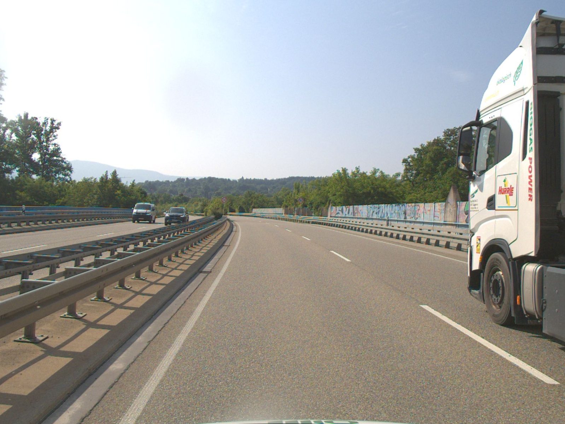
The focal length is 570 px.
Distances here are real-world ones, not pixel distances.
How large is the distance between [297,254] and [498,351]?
524 inches

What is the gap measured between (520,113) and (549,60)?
2.87 ft

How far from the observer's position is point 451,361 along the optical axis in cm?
588

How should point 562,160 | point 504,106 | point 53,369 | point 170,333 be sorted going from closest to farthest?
1. point 53,369
2. point 562,160
3. point 170,333
4. point 504,106

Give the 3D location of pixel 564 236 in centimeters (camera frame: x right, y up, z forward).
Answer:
(315, -26, 638)

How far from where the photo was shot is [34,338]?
6.02 meters

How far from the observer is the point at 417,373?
551cm

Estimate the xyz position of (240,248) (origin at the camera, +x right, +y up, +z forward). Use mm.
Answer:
(-1630, -1359, 22058)

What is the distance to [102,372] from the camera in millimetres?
5347

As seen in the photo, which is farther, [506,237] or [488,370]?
[506,237]

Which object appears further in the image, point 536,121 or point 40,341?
point 536,121

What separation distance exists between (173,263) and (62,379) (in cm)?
998

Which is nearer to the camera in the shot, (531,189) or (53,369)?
(53,369)

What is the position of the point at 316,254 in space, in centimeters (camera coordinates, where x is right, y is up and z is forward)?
(119, -139, 1964)

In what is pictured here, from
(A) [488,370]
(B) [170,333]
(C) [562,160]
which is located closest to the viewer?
(A) [488,370]

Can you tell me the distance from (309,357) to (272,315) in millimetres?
2384

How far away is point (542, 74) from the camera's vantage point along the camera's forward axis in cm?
705

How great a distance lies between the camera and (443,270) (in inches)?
588

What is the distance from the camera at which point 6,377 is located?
15.8 ft

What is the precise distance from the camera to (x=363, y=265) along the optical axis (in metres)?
16.2

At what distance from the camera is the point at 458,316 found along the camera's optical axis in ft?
27.9

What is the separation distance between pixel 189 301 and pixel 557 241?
571cm

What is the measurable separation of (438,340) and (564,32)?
3.76m
